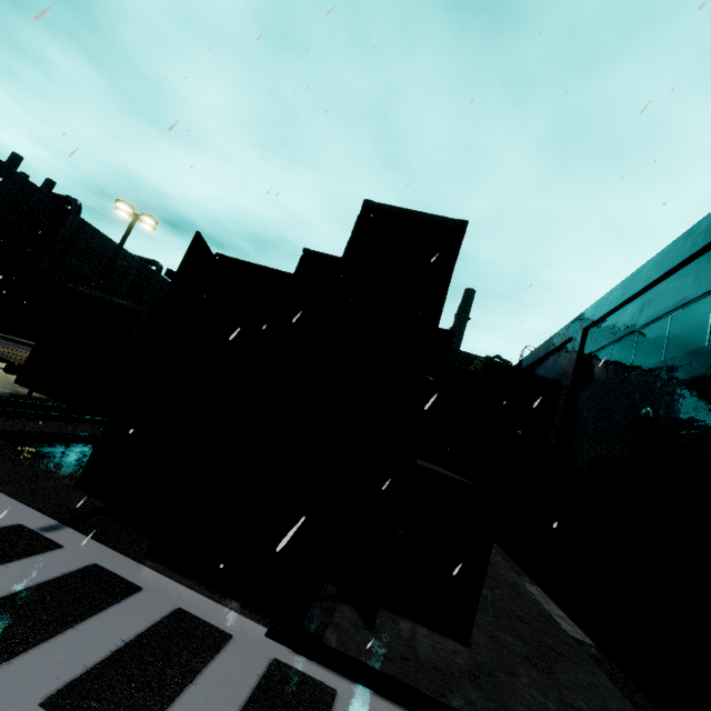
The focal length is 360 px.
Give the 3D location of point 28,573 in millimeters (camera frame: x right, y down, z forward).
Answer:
(-3951, 2636, 4293)

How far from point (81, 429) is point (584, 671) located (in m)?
14.6

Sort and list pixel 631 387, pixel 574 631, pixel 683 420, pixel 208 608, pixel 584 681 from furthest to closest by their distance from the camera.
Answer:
pixel 631 387 → pixel 574 631 → pixel 683 420 → pixel 584 681 → pixel 208 608

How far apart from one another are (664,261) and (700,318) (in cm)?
260

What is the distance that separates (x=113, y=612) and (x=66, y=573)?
0.96 meters

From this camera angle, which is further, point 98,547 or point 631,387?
point 631,387

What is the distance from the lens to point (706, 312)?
8742mm

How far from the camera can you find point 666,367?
939 centimetres

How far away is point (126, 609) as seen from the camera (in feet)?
14.1

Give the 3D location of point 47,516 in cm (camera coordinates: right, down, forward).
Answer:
(-496, 258, 572)

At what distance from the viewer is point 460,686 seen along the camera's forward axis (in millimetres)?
4707

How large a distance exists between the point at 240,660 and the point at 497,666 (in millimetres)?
4054

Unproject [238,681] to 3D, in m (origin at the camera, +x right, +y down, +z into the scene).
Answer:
(-1.26, 3.50, 3.82)

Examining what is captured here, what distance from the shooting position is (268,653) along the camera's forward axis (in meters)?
4.40

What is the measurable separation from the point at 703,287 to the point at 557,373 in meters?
8.79

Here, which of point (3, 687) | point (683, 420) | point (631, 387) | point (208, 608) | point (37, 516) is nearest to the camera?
point (3, 687)

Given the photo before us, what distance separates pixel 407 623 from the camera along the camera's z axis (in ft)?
19.3

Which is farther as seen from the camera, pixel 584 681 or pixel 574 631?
pixel 574 631

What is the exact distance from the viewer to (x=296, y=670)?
429 cm

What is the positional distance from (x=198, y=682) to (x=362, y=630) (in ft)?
7.94

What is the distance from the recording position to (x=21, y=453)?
26.0 feet

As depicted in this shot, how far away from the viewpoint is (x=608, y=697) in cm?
585

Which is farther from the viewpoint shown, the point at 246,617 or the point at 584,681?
the point at 584,681
